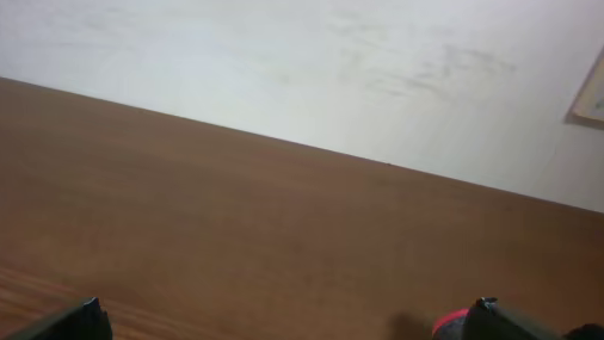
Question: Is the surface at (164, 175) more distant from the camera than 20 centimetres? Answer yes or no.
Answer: Yes.

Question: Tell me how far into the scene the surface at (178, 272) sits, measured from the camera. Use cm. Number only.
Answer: 33

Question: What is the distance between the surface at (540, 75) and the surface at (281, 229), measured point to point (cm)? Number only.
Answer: 43

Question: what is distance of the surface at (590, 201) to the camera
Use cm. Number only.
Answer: 63

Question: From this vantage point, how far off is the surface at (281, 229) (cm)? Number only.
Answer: 42

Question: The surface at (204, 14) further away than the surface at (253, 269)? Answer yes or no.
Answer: Yes.

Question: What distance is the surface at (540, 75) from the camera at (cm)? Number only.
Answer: 55

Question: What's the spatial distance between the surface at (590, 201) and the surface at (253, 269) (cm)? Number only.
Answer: 57

